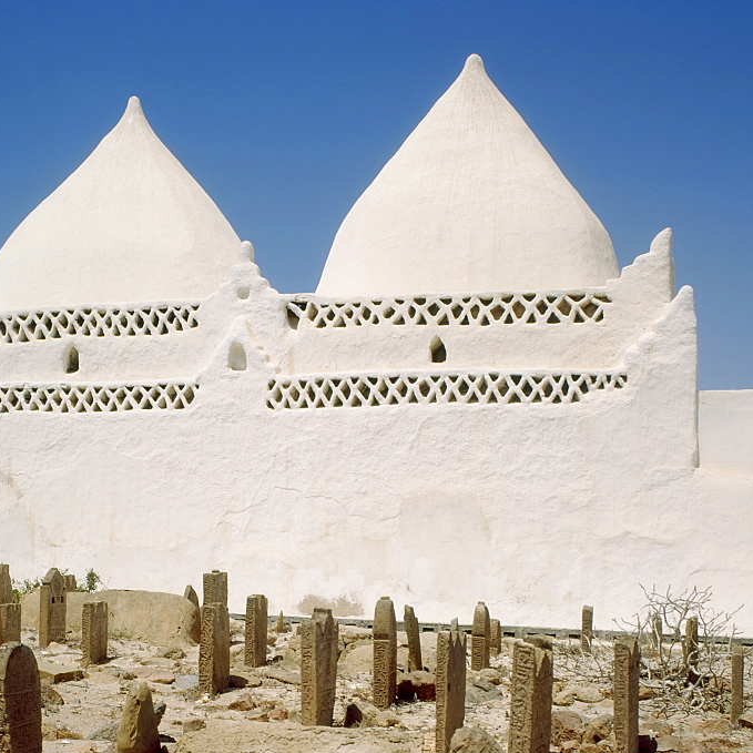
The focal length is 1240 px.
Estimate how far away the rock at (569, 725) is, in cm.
861.7
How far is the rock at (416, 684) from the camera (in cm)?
982.8
